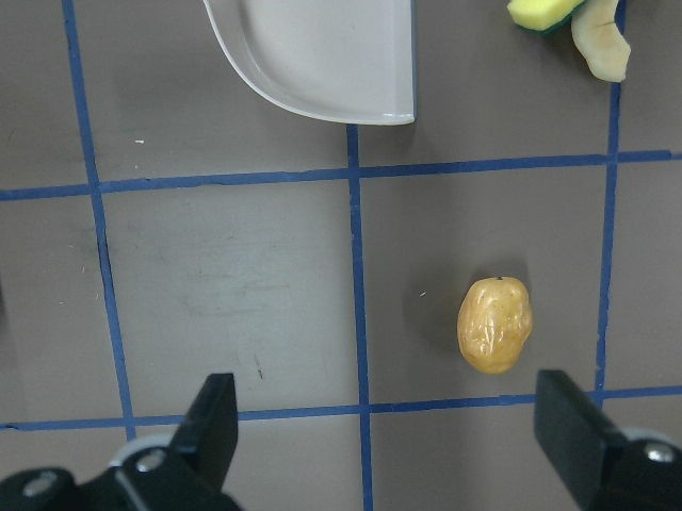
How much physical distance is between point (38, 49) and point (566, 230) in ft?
1.657

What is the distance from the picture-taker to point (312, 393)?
19.75 inches

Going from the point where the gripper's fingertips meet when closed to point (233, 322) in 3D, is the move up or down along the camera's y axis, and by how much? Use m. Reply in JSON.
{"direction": "down", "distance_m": 0.027}

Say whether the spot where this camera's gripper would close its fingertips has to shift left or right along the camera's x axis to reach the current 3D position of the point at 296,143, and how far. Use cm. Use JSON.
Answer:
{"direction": "left", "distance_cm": 5.9}

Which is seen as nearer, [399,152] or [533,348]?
[399,152]

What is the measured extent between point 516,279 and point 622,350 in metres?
0.142

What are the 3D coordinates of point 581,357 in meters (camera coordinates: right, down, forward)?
(0.233, 0.103, 0.498)

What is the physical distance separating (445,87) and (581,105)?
125 mm

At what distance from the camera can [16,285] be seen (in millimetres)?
476

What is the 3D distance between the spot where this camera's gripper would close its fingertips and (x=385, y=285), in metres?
0.323

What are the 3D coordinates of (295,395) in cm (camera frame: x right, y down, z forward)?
(-5.4, 14.2, 50.2)

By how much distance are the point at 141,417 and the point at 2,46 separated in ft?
1.207

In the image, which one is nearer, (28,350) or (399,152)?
(399,152)

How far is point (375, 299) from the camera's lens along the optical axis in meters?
0.483

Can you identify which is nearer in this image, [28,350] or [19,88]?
[19,88]

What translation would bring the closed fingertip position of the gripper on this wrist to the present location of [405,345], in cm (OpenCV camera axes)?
(4.4, 5.1, 33.4)

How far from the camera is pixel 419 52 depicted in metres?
0.440

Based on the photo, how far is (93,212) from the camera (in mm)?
463

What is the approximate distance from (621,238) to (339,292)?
0.275m

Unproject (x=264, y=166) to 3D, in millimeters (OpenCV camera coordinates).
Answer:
(-77, -81, 457)

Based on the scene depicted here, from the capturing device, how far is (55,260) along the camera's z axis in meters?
0.471

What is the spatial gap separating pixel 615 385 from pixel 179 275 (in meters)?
0.448

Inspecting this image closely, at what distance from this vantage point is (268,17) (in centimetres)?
42.9

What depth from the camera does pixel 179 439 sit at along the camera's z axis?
10.8 centimetres

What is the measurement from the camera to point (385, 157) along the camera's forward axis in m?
0.457
